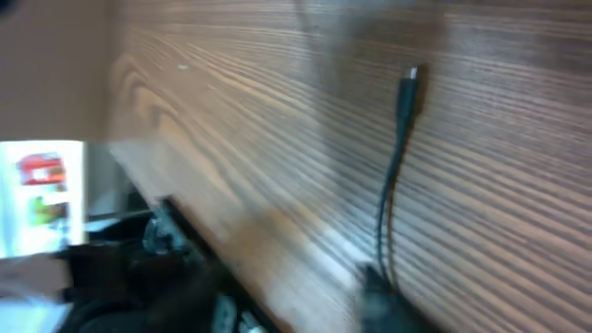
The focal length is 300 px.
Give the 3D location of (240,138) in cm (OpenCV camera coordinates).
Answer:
(-5.5, -2.9, 31.8)

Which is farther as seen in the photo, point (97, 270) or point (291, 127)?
point (97, 270)

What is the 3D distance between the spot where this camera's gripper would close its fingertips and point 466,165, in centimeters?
12.3

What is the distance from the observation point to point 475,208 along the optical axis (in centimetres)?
16.2

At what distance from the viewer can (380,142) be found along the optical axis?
201 millimetres

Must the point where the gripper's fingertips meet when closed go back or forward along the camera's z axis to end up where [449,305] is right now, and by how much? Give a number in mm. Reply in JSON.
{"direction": "back", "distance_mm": 30}

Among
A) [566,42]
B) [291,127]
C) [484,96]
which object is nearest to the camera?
[566,42]

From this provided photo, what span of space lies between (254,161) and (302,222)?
83 millimetres

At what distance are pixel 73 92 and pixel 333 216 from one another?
0.701m

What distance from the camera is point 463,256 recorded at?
0.550ft

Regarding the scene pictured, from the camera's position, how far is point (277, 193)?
28.1cm

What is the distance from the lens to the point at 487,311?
161 mm

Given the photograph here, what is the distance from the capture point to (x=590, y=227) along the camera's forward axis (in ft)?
0.427

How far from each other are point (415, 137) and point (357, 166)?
0.047 meters

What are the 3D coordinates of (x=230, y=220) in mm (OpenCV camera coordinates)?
(-71, 62, 342)

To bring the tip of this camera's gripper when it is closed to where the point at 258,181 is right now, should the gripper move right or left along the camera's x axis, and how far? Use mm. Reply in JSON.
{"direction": "left", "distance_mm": 34}

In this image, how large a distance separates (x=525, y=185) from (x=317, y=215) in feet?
0.463

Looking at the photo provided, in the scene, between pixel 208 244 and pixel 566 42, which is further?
pixel 208 244

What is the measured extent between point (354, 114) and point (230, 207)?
0.190 m

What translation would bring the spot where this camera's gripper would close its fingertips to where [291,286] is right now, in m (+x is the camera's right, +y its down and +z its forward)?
(-0.001, 0.076, 0.181)

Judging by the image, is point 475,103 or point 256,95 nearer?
point 475,103

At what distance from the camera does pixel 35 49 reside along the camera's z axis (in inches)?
23.33

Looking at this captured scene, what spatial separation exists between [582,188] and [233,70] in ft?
0.953

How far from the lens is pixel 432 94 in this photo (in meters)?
0.174

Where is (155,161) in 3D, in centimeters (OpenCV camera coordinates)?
(-23.0, -0.8, 50.2)

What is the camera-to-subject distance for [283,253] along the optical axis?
0.280m

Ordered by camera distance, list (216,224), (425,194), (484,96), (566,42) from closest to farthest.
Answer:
1. (566,42)
2. (484,96)
3. (425,194)
4. (216,224)
